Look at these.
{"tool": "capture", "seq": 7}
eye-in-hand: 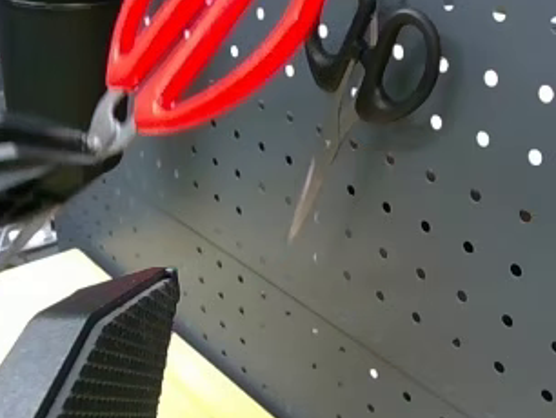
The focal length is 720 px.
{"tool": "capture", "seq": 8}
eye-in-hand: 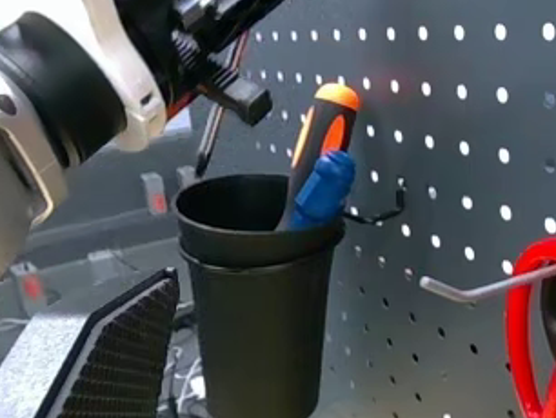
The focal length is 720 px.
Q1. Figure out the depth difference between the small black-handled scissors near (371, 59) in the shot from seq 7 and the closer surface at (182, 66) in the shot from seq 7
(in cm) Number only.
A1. 5.5

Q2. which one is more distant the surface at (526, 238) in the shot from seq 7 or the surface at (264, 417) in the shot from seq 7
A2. surface at (264, 417) in the shot from seq 7

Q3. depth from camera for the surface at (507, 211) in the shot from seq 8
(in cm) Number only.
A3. 27.9

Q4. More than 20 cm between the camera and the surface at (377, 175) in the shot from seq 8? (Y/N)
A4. Y

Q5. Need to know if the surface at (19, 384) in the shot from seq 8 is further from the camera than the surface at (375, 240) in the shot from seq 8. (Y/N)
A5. N

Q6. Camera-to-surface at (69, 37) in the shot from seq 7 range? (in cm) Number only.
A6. 36.7

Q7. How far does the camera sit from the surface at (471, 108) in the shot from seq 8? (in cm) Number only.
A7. 28.3

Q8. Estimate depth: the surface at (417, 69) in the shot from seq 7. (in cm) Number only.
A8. 27.5

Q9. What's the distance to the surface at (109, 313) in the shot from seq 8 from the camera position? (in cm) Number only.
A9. 8.5

